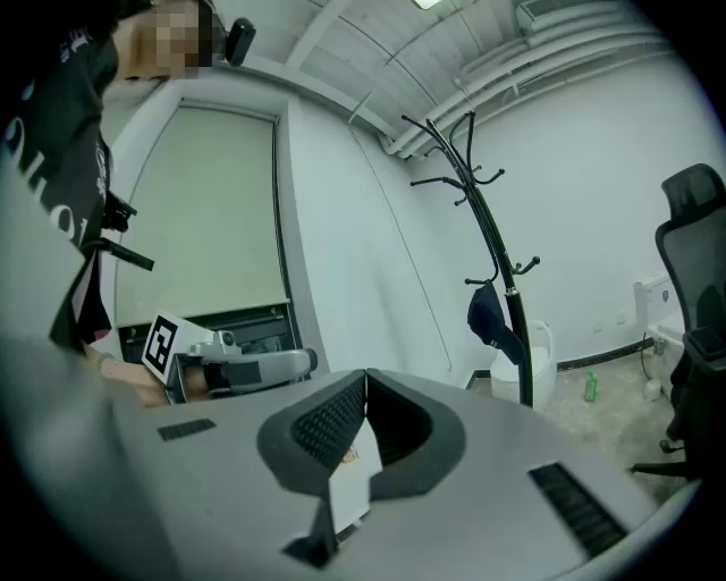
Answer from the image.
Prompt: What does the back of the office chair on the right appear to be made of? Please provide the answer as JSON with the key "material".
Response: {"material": "mesh"}

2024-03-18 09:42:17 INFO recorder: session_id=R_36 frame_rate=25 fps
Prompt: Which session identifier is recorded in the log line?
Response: The session identifier is R_36.

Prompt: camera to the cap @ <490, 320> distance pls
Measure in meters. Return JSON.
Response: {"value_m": 0.49}

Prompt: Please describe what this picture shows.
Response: A wide-angle view from a gripper shows a room with white walls, a standing rack, an office chair and a person holding a device with a square black-and-white marker.

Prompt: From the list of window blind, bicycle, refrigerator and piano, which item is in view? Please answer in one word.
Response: Blind

